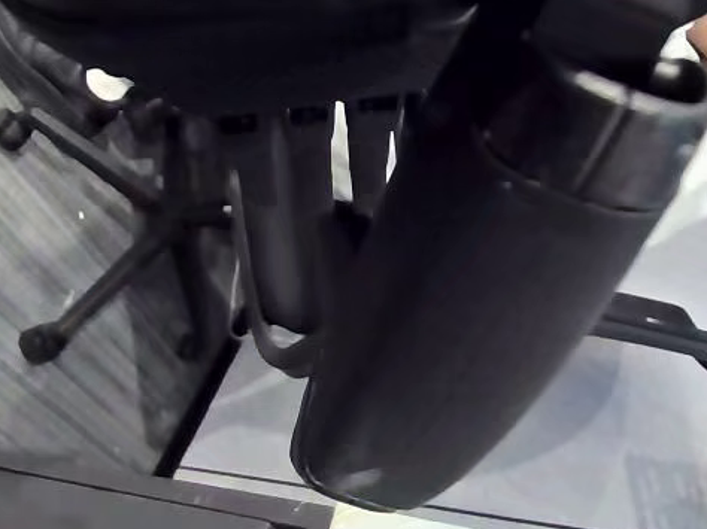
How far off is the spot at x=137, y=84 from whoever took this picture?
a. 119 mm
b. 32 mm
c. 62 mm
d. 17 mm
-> c
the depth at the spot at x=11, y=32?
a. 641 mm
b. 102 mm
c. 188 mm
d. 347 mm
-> a
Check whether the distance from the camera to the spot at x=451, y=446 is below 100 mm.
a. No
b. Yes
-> b
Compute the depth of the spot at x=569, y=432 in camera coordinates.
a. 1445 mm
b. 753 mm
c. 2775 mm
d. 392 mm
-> b
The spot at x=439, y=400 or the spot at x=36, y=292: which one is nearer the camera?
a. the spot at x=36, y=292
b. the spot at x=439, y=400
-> b
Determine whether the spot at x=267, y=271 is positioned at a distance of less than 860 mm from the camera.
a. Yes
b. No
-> a
